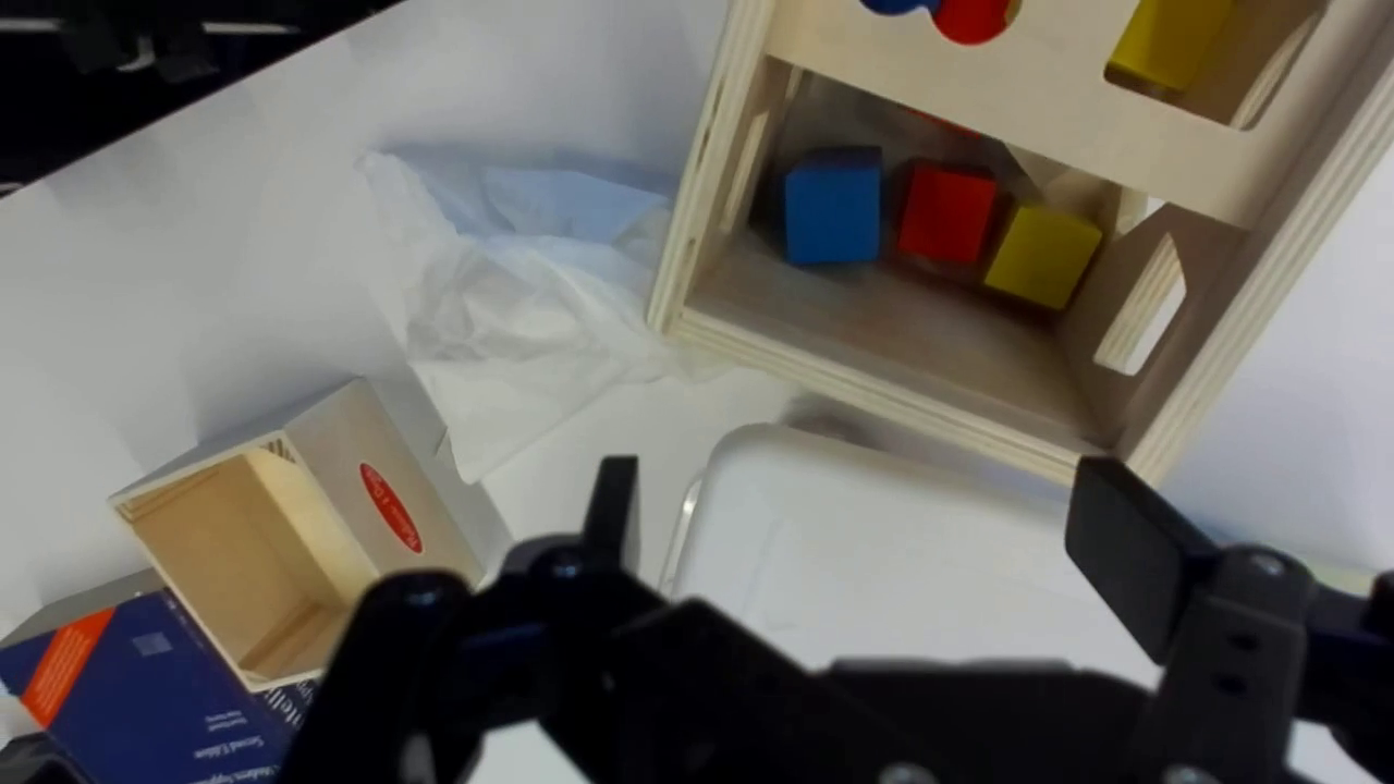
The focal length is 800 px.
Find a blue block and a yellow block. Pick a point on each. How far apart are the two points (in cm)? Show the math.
Blue block: pixel (833, 207), depth ≈ 26.1 cm
Yellow block: pixel (1044, 256), depth ≈ 28.5 cm
Offset across the image ≈ 8.0 cm
Depth offset = 28.5 - 26.1 = 2.4 cm
Distance = sqrt(offset across the image^2 + depth offset^2) = sqrt(8.0^2 + 2.4^2) = 8.4 cm
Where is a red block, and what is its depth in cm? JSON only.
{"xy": [948, 212], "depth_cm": 28.3}
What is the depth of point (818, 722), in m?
0.08
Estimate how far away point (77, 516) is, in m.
0.52
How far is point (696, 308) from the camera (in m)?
0.21
